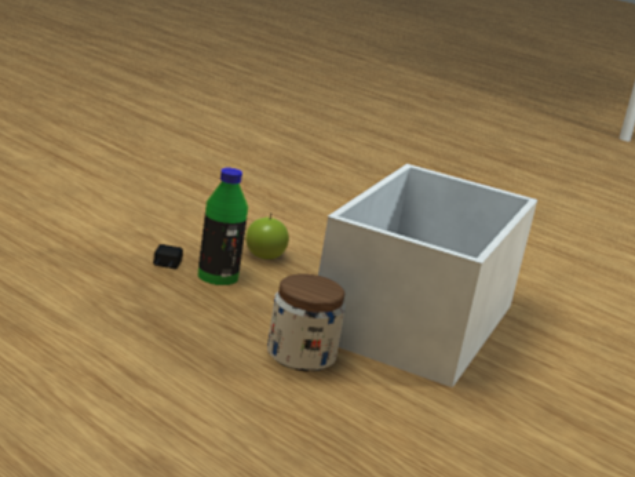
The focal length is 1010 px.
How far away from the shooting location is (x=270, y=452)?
41.82 inches

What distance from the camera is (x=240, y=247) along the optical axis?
1.418 m

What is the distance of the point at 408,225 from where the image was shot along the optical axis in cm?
154.0

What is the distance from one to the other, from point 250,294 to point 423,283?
288 millimetres

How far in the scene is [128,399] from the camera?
1113mm

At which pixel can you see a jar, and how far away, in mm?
[306,321], 1203 mm

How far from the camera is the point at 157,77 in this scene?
247.2 cm

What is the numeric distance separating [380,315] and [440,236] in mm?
292

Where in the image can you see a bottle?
[223, 230]

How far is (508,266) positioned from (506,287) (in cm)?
4.4

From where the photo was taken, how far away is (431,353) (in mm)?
1256

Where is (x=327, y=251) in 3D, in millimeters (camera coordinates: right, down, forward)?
(12, 17, 1275)

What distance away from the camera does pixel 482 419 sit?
3.927 feet

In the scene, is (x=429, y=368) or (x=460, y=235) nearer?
(x=429, y=368)

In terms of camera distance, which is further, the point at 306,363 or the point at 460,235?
the point at 460,235

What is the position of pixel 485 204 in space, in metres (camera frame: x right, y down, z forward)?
(0.245, -0.049, 1.481)

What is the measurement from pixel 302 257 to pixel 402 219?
16.6cm

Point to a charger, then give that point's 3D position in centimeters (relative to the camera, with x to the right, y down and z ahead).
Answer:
[168,257], at (-21.3, 2.7, 144.0)

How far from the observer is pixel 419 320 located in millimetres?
1250
